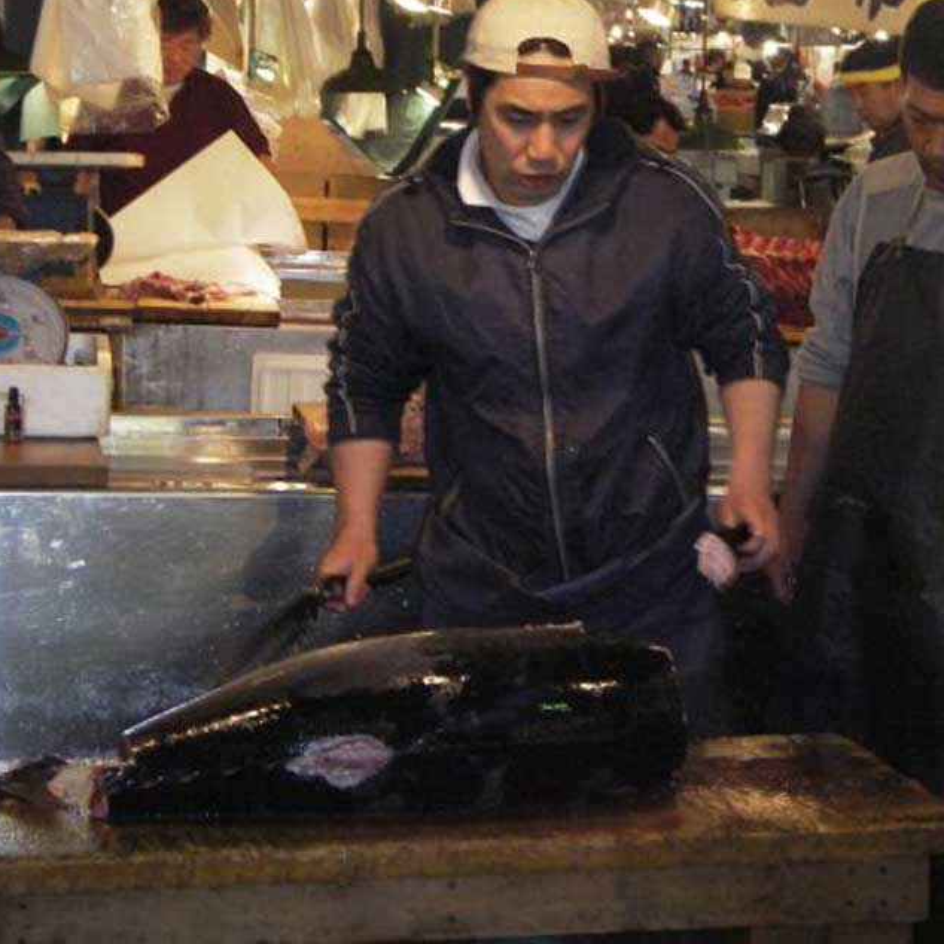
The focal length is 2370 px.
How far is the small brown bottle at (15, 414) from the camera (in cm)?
558.6
